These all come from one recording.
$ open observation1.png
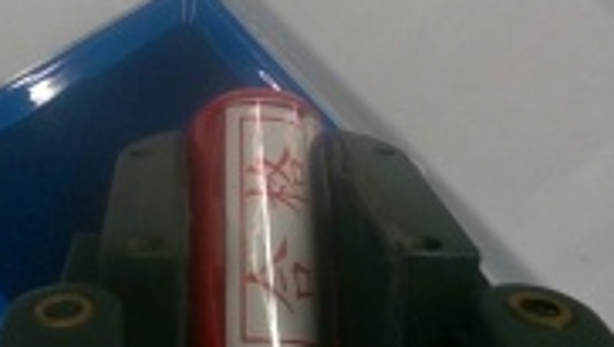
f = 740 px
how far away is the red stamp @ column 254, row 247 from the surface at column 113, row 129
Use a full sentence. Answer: As the crow flies, the surface at column 113, row 129 to the red stamp @ column 254, row 247 is 6.9 centimetres.
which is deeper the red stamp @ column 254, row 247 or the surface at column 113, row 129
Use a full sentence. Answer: Between the red stamp @ column 254, row 247 and the surface at column 113, row 129, the one lying at greater depth is the surface at column 113, row 129.
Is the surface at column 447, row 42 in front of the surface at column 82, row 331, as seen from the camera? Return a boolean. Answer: false
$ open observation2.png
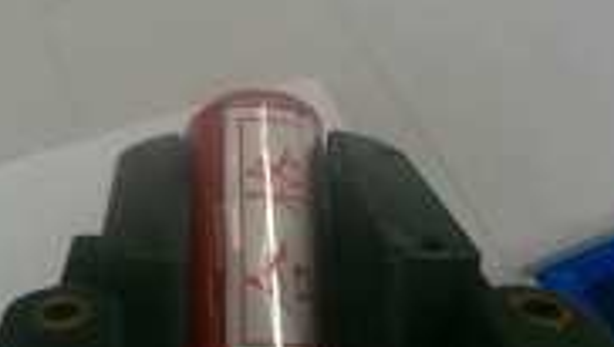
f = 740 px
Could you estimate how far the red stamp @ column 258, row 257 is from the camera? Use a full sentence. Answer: The distance between the lens and the red stamp @ column 258, row 257 is 9.1 centimetres.
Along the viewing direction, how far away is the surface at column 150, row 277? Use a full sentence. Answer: Measured from the camera, the surface at column 150, row 277 is 7.4 centimetres away.
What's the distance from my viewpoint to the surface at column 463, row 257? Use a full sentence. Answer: Looking through the camera, the surface at column 463, row 257 is about 7.7 centimetres away.
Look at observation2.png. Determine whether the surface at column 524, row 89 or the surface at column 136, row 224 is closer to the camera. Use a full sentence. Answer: Of the surface at column 524, row 89 and the surface at column 136, row 224, the shallower in depth is the surface at column 136, row 224.
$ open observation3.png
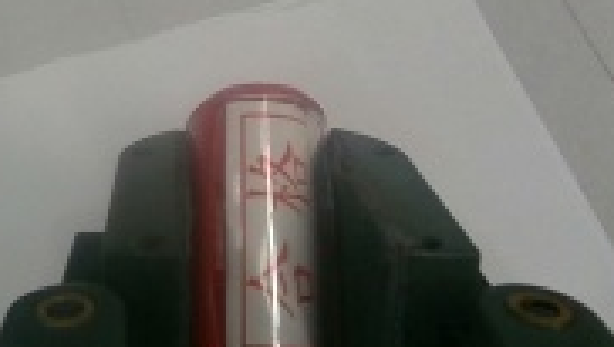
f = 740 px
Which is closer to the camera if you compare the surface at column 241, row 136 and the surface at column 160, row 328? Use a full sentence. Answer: Of the surface at column 241, row 136 and the surface at column 160, row 328, nearest the camera position is the surface at column 160, row 328.
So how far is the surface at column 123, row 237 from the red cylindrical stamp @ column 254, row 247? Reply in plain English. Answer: Straight-line distance, the surface at column 123, row 237 to the red cylindrical stamp @ column 254, row 247: 1.9 centimetres.
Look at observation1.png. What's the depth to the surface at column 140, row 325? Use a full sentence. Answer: The distance between the camera and the surface at column 140, row 325 comes out to 7.4 centimetres.
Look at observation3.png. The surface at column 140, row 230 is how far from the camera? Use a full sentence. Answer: Measured from the camera, the surface at column 140, row 230 is 7.9 centimetres away.
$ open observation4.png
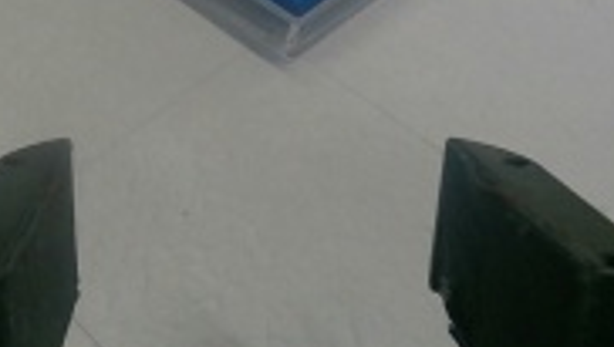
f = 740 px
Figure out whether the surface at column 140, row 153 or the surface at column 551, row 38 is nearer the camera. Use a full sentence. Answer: From the camera's viewpoint, the closer of the surface at column 551, row 38 and the surface at column 140, row 153 is the surface at column 140, row 153.
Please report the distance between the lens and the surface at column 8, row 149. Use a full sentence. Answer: Seen from the camera, the surface at column 8, row 149 lies at a depth of 16.4 centimetres.
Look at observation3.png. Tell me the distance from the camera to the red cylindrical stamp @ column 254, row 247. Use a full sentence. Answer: In camera coordinates, the red cylindrical stamp @ column 254, row 247 has a depth of 9.1 centimetres.
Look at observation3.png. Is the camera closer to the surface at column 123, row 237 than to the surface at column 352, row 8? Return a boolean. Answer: true
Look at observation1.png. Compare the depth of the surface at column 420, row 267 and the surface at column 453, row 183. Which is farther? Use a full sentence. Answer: Between the surface at column 420, row 267 and the surface at column 453, row 183, the greater distance from the camera belongs to the surface at column 453, row 183.
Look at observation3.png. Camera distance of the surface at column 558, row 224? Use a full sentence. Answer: Relative to the camera, the surface at column 558, row 224 sits at a depth of 14.9 centimetres.
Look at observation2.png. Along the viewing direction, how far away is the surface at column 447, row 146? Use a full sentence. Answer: The surface at column 447, row 146 sits 21.9 centimetres from the camera.
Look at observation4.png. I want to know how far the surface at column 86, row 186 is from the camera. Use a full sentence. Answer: From the lens, the surface at column 86, row 186 is about 16.3 centimetres away.
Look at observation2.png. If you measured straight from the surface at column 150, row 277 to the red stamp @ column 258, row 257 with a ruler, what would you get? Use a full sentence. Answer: The distance separating the surface at column 150, row 277 and the red stamp @ column 258, row 257 is roughly 1.9 centimetres.
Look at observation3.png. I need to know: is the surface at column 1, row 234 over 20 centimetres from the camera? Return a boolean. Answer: false
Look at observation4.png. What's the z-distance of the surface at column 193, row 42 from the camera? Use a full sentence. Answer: The depth of the surface at column 193, row 42 is 19.5 centimetres.
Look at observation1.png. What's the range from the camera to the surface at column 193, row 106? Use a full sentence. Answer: The depth of the surface at column 193, row 106 is 15.5 centimetres.
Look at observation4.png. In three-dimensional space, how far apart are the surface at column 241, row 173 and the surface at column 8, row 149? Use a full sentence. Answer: The segment joining the surface at column 241, row 173 and the surface at column 8, row 149 has a length of 5.5 centimetres.
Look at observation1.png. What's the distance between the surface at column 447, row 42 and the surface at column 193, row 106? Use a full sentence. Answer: The direct distance between the surface at column 447, row 42 and the surface at column 193, row 106 works out to 7.5 centimetres.
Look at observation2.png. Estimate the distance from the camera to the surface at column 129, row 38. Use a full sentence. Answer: The surface at column 129, row 38 appears at a camera distance of 22.4 centimetres.
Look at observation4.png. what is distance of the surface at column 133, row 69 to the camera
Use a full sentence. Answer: The range from the camera to the surface at column 133, row 69 is 18.6 centimetres.
